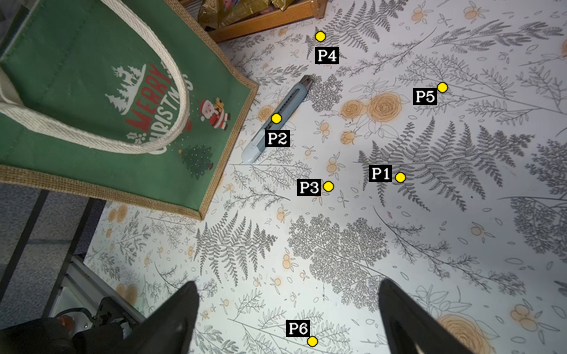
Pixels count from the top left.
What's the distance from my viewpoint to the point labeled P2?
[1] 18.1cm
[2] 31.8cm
[2]
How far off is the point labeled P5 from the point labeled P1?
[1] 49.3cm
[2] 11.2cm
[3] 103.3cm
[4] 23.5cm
[2]
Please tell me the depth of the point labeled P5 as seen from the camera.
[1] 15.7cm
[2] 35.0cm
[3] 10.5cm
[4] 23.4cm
[4]
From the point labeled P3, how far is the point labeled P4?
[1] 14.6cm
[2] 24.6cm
[2]
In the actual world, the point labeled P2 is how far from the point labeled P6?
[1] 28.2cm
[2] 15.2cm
[1]
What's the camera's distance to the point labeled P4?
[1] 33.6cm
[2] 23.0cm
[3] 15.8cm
[1]
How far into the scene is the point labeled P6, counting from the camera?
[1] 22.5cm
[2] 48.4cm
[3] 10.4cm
[1]
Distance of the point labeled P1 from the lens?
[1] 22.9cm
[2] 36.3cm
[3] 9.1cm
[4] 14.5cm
[1]
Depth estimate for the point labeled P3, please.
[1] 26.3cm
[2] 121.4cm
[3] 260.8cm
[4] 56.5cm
[1]
